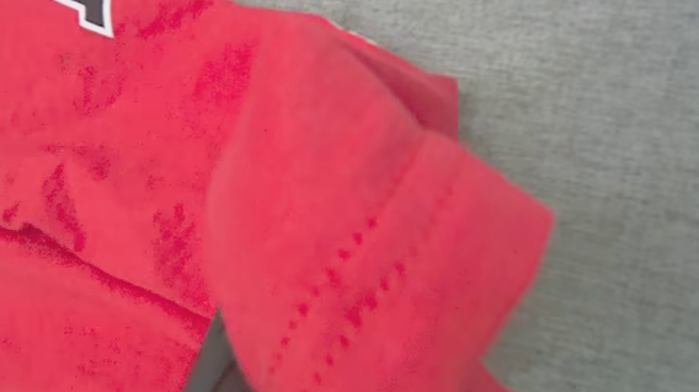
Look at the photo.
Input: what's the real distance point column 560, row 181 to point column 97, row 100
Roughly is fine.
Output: 0.13m
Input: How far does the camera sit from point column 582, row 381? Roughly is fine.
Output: 0.15m
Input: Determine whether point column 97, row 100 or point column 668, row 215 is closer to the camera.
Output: Point column 668, row 215
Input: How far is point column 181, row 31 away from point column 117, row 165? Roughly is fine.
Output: 0.04m
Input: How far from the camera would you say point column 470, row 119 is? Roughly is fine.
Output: 0.16m
